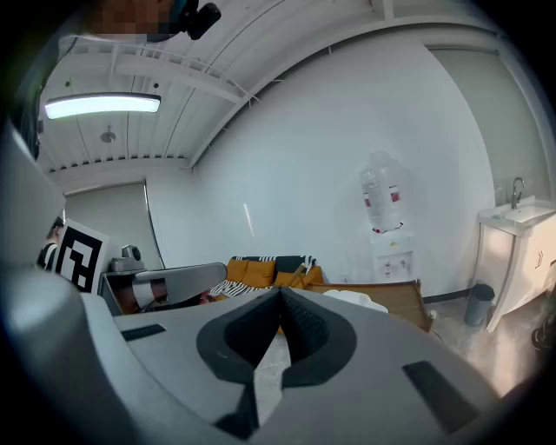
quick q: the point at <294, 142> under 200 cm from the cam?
yes
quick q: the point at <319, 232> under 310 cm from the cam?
yes
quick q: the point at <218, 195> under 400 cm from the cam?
yes
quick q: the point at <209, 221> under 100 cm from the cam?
no
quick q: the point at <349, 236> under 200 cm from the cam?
yes
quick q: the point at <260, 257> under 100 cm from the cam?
no
